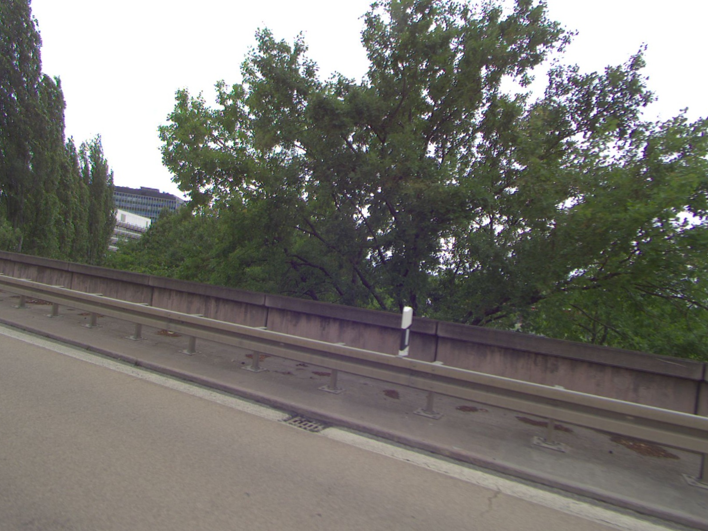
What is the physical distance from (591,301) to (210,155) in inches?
470

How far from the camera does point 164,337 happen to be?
8.01 m

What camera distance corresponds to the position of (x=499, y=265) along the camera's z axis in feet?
23.9

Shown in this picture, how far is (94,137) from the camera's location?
5500 centimetres

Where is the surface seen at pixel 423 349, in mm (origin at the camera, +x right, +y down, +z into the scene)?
(1003, 1169, 6283)

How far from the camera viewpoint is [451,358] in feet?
20.1

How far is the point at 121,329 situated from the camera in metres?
8.33

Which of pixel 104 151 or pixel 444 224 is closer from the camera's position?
pixel 444 224

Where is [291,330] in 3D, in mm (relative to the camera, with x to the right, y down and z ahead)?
(-1057, 1049, 7281)

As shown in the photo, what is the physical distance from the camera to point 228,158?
10073 mm

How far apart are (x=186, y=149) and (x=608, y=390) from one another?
11.6 m

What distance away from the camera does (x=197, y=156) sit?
11.3 metres

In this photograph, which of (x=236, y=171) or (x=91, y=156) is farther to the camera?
(x=91, y=156)

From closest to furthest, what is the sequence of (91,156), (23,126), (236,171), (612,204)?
(612,204) → (236,171) → (23,126) → (91,156)

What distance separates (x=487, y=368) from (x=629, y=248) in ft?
8.23

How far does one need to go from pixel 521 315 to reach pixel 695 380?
2.27 m

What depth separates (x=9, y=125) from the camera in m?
22.7

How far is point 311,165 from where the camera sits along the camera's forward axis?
25.0ft

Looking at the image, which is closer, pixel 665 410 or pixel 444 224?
pixel 665 410

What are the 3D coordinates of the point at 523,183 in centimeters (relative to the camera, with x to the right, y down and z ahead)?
(216, -100, 562)

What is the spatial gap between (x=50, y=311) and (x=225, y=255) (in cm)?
418

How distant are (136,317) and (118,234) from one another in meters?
65.5

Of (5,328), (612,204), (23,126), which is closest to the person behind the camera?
(612,204)
